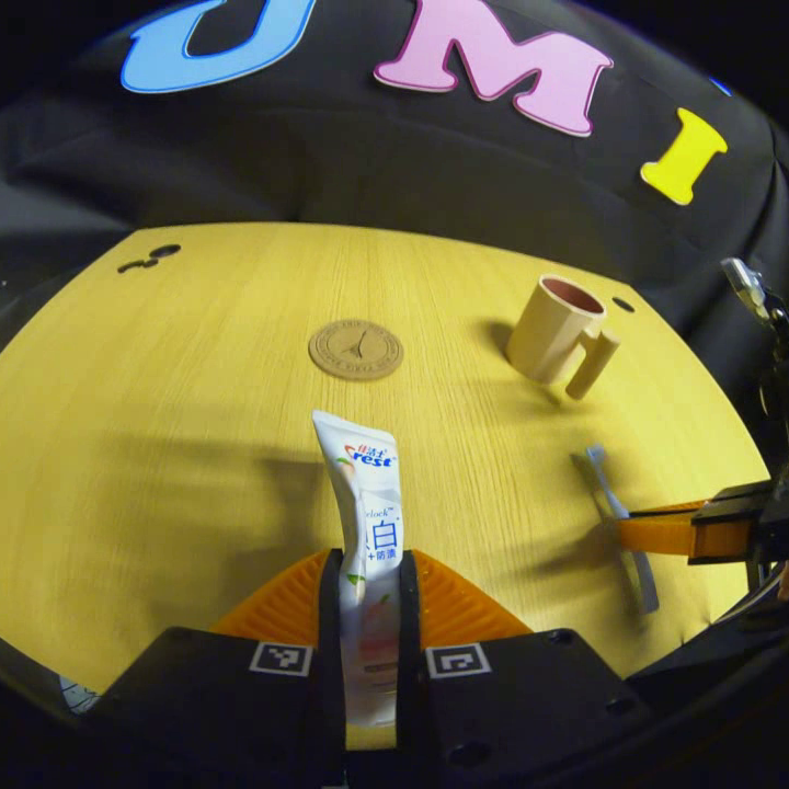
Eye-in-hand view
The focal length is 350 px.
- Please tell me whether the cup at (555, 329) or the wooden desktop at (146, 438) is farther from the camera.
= cup
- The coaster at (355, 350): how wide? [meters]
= 0.089
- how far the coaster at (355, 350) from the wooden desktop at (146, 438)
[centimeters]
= 20.3
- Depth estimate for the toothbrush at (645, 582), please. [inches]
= 7.2
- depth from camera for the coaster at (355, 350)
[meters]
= 0.321
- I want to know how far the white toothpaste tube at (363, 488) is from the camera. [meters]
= 0.138
